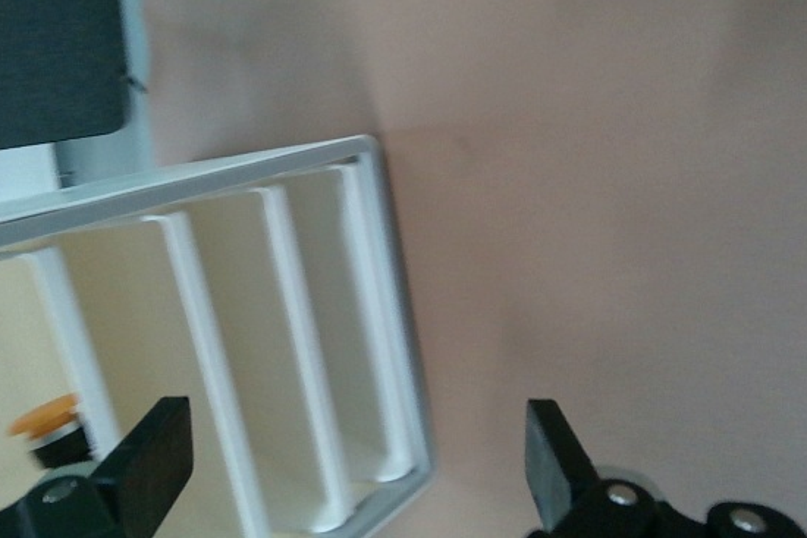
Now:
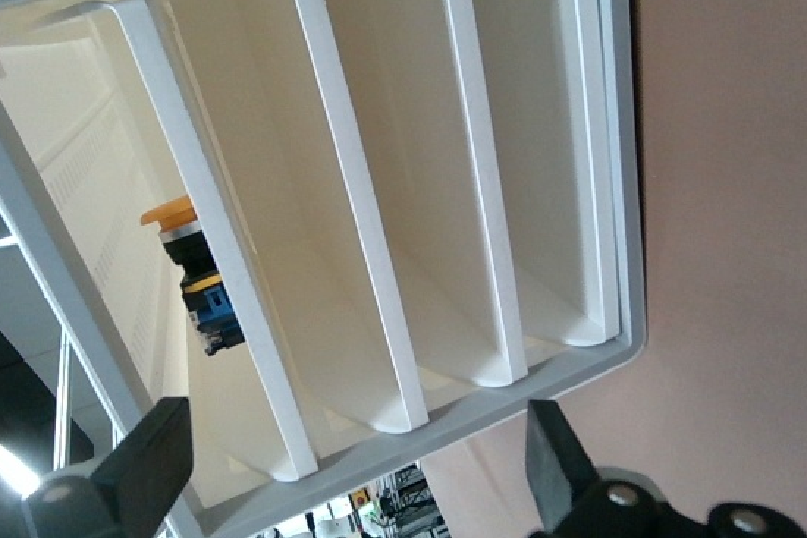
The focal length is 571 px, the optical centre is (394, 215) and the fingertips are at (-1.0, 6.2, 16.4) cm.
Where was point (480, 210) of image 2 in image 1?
[304, 383]
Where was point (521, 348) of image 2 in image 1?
[345, 491]
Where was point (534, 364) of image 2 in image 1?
[357, 503]
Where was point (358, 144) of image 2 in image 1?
[218, 340]
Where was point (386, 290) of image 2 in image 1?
[242, 456]
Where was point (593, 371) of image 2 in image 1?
[403, 498]
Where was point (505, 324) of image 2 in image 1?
[333, 472]
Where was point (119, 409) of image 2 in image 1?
out of view
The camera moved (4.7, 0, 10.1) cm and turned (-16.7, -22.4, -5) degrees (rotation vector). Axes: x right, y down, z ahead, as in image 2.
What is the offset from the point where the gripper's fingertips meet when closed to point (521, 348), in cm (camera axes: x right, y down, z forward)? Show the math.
Same point in image 1: (345, 491)
Lens distortion: small
With the camera's turn undone = (345, 491) rotated by (16.7, 22.4, 5) degrees = (553, 316)
Disparity in x = 553 - 521 = 32 px
Pixels from centre = 553 - 394 = 159 px
Depth = (focal length * move right - pixels from centre * move ahead) / disparity = (571 * 4.7 - 159 * 10.1) / 32 = (2683.7 - 1605.9) / 32 = 1077.8 / 32 = 33.7 cm
Right of the camera = (x - centre x) * depth / focal length = (521 - 394) * 33.7 / 571 = 7.5 cm
Down from the camera = (y - centre y) * depth / focal length = (348 - 215) * 33.7 / 571 = 7.8 cm
Offset = (right, down, depth) - fingertips = (7.5, 7.8, 33.7) - (-1.0, 6.2, 16.4) = (8.5, 1.6, 17.3) cm
If I closed now, would that point be between the fingertips? no
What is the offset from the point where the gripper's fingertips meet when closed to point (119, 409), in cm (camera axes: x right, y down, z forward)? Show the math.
Same point in image 1: out of view, so can't triangulate
Estimated depth: about 25.2 cm
Right of the camera: about -12.3 cm
Down from the camera: about 8.7 cm
Offset = (right, down, depth) - fingertips = (-12.3, 8.7, 25.2) - (-1.0, 6.2, 16.4) = (-11.3, 2.5, 8.8) cm
If I closed now, would that point be between the fingertips? no
